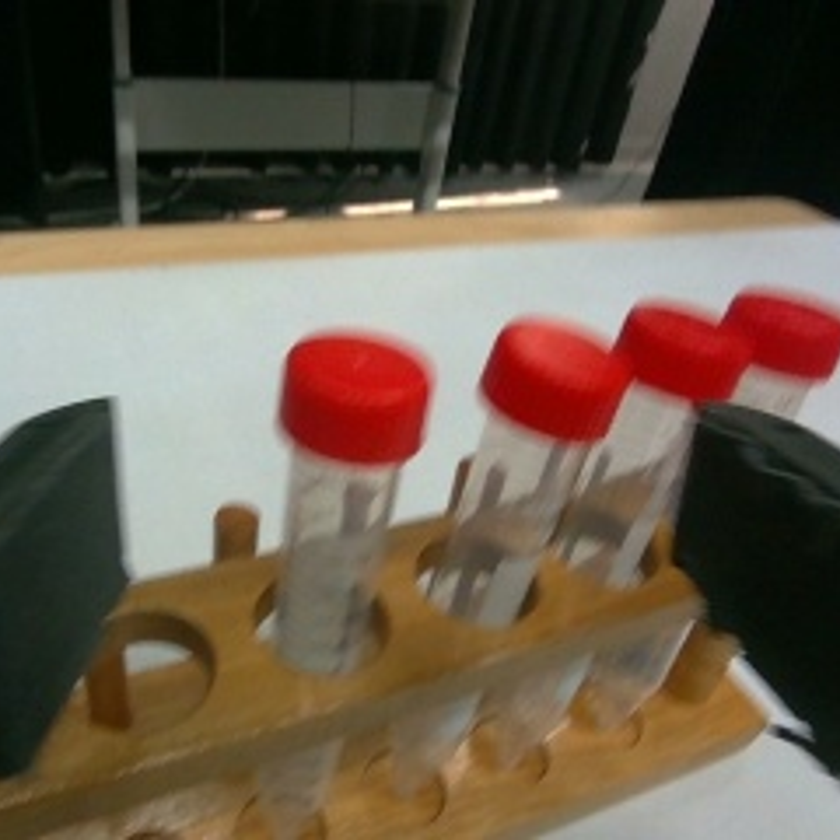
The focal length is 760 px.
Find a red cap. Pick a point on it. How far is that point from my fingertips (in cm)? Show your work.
Where the fingertips would meet: pixel (394, 471), depth: about 11.4 cm
Red cap: pixel (358, 383), depth: about 10.2 cm
Ahead = object depth - fingertip depth = 10.2 - 11.4 = -1.2 cm
Right of the fingertips: about -0.6 cm
Down from the fingertips: about -1.3 cm
Total distance = sqrt(ahead^2 + right^2 + down^2) = sqrt((-1.2)^2 + (-0.6)^2 + (-1.3)^2) = 1.9 cm
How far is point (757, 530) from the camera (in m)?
0.077
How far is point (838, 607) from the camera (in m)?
0.066
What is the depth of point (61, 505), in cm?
7.9
